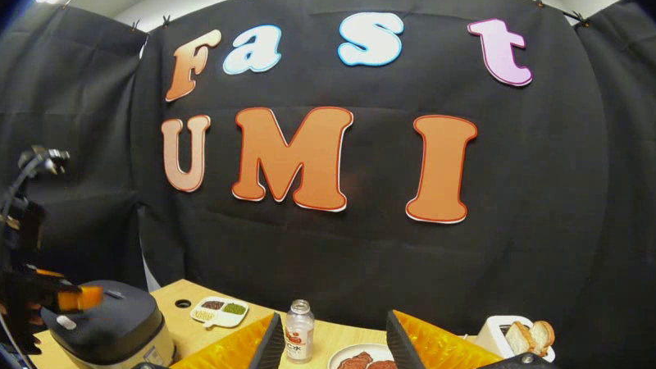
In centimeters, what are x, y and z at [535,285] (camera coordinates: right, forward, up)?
(57.6, 50.4, -30.7)

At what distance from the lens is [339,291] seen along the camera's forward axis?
2.195 feet

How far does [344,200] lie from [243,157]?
1.064 feet

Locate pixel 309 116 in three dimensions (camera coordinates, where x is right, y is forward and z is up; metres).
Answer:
(-0.048, 0.665, 0.203)

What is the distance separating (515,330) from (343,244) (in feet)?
1.558

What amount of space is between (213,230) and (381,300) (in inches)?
22.18

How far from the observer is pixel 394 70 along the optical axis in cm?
60.2

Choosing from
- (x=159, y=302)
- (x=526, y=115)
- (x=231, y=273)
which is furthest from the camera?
(x=231, y=273)

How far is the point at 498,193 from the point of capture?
54.3 centimetres

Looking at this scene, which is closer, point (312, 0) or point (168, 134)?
point (312, 0)

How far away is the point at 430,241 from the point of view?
1.956 ft

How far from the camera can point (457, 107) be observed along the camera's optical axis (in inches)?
22.21

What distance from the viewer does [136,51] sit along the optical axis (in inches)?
31.47

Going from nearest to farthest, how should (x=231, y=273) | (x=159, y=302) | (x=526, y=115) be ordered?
(x=526, y=115)
(x=159, y=302)
(x=231, y=273)

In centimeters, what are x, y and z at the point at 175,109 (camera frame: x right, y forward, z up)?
(-55.1, 80.1, 31.6)

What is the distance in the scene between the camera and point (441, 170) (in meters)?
0.582

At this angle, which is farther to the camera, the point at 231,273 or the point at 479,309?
the point at 231,273

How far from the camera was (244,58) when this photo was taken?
0.715m

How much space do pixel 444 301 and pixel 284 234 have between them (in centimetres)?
49.1

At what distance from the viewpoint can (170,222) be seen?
0.843 metres

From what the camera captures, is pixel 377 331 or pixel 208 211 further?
pixel 208 211

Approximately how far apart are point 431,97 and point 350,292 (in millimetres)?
615

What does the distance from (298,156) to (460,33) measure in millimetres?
610
